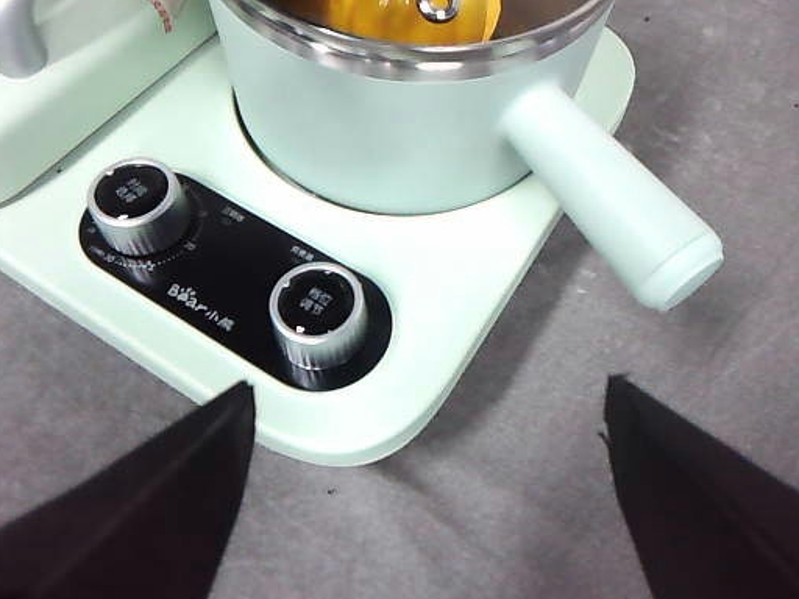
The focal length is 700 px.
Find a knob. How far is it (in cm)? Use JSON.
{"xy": [139, 208], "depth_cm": 26.1}
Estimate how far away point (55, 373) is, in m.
0.303
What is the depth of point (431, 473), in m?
0.286
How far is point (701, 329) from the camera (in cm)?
32.7
